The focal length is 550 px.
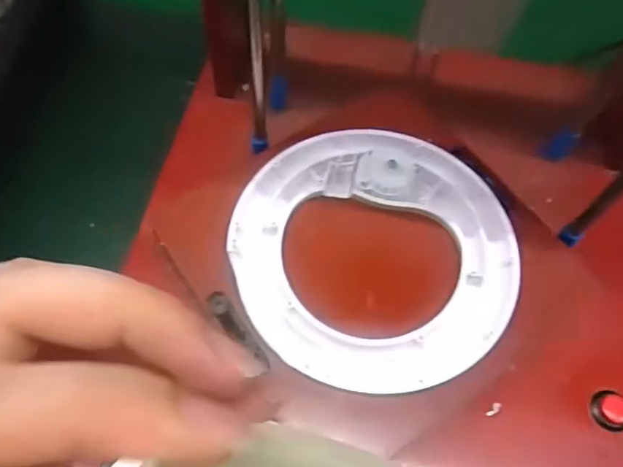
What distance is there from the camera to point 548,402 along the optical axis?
26.9cm

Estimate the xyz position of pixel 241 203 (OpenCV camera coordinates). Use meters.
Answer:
(-0.035, -0.015, 0.272)

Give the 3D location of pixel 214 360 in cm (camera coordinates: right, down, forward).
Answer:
(-2.1, 2.7, 11.6)

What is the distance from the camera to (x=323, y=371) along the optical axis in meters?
0.235

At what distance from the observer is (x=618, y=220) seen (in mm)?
310

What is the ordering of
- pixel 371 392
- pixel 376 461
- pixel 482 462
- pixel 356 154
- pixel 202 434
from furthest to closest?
pixel 356 154 → pixel 482 462 → pixel 371 392 → pixel 376 461 → pixel 202 434

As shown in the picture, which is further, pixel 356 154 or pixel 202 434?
pixel 356 154

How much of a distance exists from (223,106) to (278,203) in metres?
0.095

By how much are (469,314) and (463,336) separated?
11 mm

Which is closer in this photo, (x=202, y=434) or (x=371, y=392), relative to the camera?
(x=202, y=434)

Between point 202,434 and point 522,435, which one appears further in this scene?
point 522,435

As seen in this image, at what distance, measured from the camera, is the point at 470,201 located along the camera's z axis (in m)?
0.277

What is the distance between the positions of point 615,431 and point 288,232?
0.178 meters

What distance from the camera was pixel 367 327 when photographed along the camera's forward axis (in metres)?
0.249

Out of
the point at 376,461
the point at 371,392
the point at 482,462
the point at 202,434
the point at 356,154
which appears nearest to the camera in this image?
the point at 202,434

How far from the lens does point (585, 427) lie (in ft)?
0.867

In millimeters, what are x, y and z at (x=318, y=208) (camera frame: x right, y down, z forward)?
(3, -13, 277)

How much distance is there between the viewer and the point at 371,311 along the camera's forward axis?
0.254m

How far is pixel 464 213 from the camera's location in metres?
0.273

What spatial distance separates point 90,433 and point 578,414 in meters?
0.243

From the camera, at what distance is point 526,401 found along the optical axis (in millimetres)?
269

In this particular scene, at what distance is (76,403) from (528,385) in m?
0.233

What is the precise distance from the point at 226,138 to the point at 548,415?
221 millimetres
